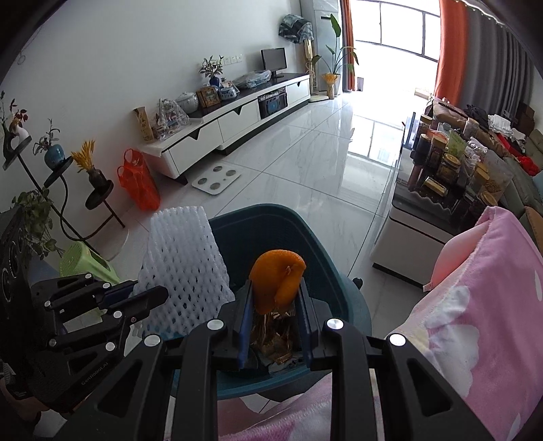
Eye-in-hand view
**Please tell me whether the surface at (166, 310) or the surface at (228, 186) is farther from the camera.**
The surface at (228, 186).

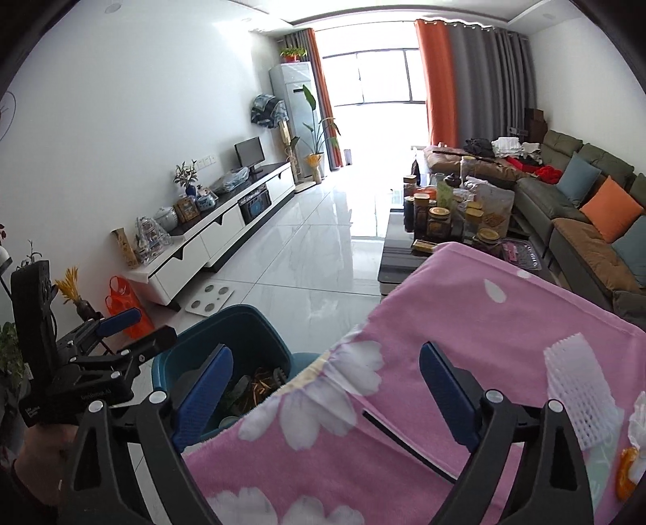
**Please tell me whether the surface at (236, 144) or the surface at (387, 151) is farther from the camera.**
The surface at (387, 151).

